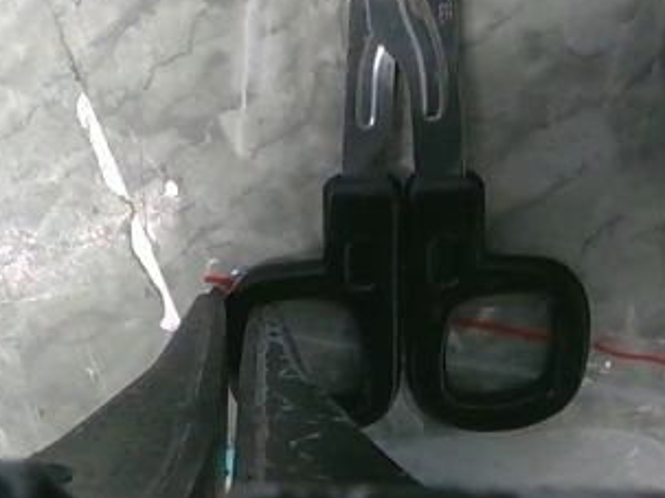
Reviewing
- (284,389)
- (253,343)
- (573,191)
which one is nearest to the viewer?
(284,389)

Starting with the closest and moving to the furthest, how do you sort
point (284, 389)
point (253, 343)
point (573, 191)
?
point (284, 389), point (253, 343), point (573, 191)

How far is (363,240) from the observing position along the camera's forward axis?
5.58 inches

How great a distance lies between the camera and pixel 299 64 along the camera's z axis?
5.38 inches

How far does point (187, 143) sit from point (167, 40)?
1.7 centimetres

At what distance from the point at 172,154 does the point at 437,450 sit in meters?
0.073

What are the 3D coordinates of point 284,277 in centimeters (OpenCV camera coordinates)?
(-0.8, 0.5, 14.5)

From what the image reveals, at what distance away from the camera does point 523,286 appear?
146 mm

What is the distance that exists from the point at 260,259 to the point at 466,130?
41 mm

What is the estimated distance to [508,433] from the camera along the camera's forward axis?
16.2 cm

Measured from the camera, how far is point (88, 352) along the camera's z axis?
0.156m

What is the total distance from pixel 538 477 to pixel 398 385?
36 mm

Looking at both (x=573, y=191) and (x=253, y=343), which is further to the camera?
(x=573, y=191)

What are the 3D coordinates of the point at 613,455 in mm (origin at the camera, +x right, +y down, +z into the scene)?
(52, 38, 164)

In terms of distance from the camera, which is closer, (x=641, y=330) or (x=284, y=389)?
(x=284, y=389)

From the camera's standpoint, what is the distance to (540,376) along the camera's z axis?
0.510ft

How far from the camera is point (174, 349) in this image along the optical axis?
0.117m

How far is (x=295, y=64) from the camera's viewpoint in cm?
13.7

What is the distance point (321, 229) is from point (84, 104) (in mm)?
45

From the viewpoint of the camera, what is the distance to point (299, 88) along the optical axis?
0.453 feet

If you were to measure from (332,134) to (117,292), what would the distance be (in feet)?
0.156

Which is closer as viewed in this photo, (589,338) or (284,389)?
(284,389)

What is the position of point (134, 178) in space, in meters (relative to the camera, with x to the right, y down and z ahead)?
(-0.033, -0.012, 0.143)
